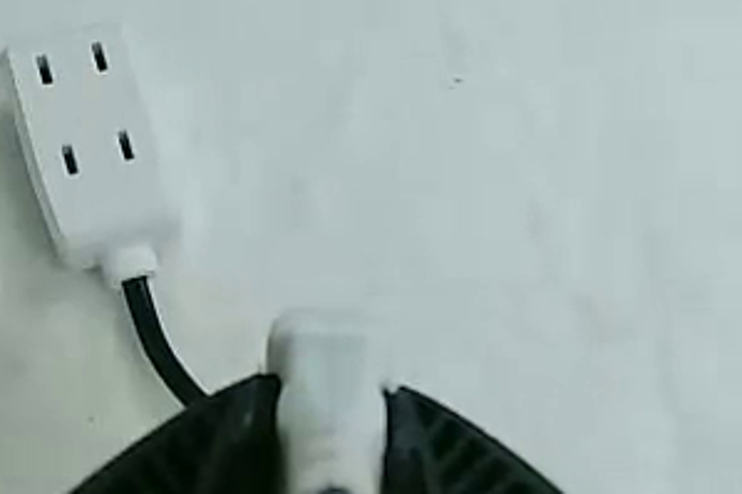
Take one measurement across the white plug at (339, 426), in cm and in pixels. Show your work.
Real span ~ 1.2 cm
Endpoints: (279, 434), (382, 422)
Span in the image = sqrt((382 - 279)**2 + (434 - 422)**2) = 104 px
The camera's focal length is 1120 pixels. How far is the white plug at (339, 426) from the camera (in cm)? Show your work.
Distance from the camera = focal length * real span / span in the image = 1120 * 1.2 / 104 = 12.9 cm
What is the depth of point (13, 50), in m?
0.246
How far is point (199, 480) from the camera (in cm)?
11.6
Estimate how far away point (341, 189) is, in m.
0.260
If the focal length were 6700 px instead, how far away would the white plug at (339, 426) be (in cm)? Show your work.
Distance from the camera = focal length * real span / span in the image = 6700 * 1.2 / 104 = 77.3 cm
